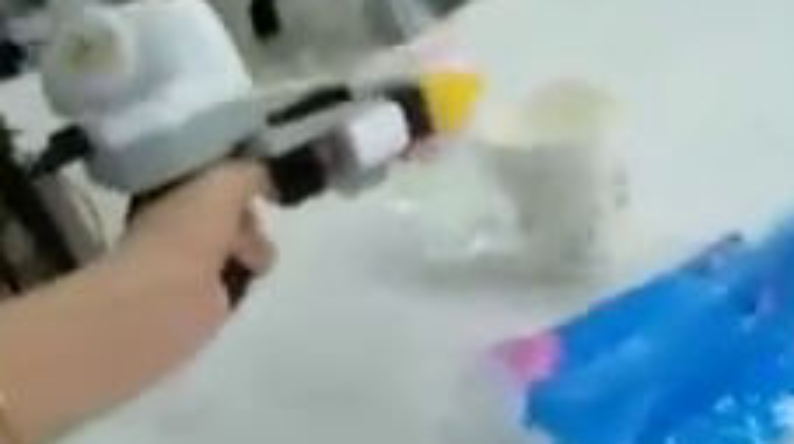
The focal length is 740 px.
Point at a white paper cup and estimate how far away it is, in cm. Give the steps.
Pixel: (554, 162)
Edge pixels: (509, 199), (618, 152)
Apparent size = √((618 − 509)² + (199 − 152)²) = 119 px
Real size ≈ 5.4 cm
Depth = focal length × real size / apparent size = 740 × 5.4 / 119 = 33.6 cm
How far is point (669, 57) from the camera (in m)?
0.542
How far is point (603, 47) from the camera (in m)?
0.608
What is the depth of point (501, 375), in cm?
25.2
